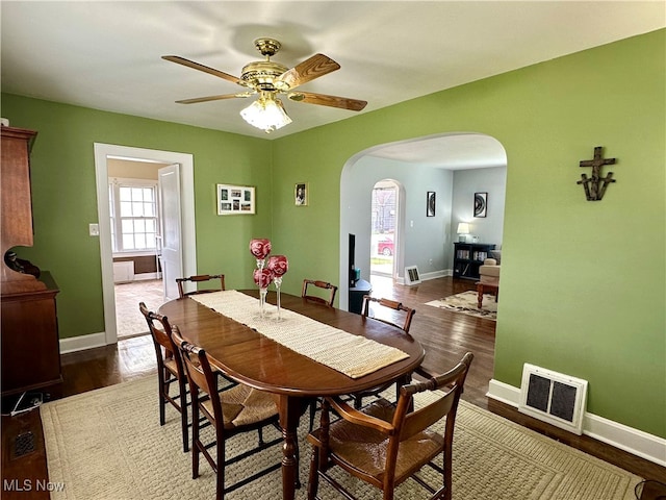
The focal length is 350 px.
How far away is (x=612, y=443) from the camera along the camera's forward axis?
2162mm

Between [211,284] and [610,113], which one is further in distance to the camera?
[211,284]

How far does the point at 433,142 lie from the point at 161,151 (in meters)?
3.50

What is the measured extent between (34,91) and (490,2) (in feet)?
11.5

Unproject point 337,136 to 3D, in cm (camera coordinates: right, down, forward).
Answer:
(5, -123, 384)

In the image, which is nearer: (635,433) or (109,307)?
(635,433)

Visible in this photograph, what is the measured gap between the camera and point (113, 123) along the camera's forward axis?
3.57 m

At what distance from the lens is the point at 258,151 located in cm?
470

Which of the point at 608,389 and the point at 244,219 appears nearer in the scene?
the point at 608,389

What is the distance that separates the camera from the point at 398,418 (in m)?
1.16

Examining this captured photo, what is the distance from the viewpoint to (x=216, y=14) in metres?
1.79

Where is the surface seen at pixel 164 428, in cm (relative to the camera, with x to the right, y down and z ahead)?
(-108, 115, 227)

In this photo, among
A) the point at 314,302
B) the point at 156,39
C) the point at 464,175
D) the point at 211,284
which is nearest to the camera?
the point at 156,39

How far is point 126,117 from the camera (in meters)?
3.63

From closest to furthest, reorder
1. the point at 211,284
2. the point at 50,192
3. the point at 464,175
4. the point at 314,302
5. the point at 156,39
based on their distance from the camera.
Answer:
the point at 156,39, the point at 314,302, the point at 50,192, the point at 211,284, the point at 464,175

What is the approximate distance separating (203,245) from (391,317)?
105 inches

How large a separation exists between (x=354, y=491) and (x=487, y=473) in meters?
0.74

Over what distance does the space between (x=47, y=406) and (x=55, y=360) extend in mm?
326

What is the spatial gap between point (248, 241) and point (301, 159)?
129 centimetres

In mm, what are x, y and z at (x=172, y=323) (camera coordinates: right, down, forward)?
(-976, 445, 2135)

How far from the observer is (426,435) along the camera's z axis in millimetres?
1552

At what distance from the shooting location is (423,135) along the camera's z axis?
3.06 metres

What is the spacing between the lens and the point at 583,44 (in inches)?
81.8
